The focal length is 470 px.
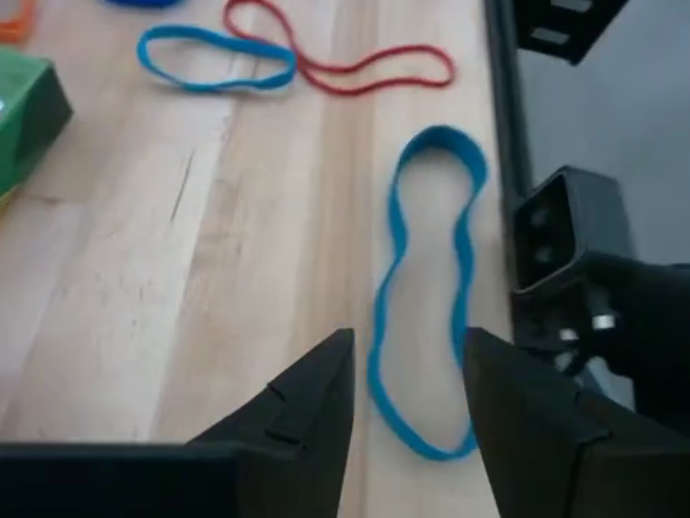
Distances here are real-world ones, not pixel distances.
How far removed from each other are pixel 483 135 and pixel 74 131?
0.197 m

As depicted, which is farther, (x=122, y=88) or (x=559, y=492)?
(x=122, y=88)

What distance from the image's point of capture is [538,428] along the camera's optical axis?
0.069 meters

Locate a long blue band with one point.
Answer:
[431, 288]

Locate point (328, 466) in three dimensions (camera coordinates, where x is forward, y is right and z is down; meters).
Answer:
(0.071, -0.002, 0.032)

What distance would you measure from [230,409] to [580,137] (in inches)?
64.23

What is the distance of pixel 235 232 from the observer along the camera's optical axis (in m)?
0.198

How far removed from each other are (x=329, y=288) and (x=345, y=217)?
0.116 ft

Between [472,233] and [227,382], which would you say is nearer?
[227,382]

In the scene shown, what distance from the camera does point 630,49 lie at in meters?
1.789

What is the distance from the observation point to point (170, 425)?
0.532 feet

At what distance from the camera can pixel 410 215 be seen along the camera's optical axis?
0.218m

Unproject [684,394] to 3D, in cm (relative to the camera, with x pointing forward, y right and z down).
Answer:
(16.8, 13.0, 5.2)

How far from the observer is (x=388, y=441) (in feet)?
0.564

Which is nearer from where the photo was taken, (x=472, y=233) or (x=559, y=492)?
(x=559, y=492)

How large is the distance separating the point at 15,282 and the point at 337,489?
0.155 meters

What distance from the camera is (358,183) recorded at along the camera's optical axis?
0.220 metres

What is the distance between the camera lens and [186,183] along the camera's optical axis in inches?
8.05
